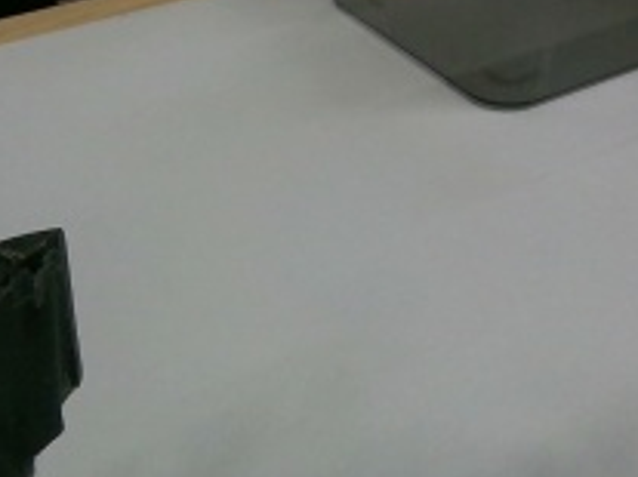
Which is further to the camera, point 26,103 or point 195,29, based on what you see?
point 195,29

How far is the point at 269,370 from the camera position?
19.4 centimetres

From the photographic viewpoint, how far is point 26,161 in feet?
0.947

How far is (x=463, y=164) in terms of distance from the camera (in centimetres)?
26.0

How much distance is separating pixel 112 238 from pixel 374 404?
0.390 ft

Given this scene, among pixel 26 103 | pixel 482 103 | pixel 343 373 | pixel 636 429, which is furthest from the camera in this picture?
pixel 26 103

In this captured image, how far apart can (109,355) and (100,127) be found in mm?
136

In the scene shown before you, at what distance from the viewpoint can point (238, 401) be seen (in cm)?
18.7

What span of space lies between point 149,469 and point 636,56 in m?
0.266

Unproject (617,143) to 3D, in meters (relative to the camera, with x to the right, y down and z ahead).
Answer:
(0.120, -0.038, 0.263)

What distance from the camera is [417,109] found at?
293 mm

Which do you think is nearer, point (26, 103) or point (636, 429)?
point (636, 429)

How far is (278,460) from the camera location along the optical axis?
17.3 centimetres

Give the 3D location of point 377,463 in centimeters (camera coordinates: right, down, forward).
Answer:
(1.5, 5.7, 17.0)

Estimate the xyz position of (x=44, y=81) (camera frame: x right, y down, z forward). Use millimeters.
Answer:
(-139, -80, 343)

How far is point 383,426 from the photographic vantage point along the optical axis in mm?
177

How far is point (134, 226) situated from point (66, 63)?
0.154 metres

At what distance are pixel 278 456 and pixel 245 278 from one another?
0.068 metres

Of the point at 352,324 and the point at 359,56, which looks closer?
the point at 352,324

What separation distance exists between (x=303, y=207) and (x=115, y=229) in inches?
2.74

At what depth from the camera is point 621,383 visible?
7.09 inches

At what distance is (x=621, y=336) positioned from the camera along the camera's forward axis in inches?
7.55

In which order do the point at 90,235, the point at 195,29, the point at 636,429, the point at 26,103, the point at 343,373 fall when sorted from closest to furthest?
the point at 636,429 < the point at 343,373 < the point at 90,235 < the point at 26,103 < the point at 195,29
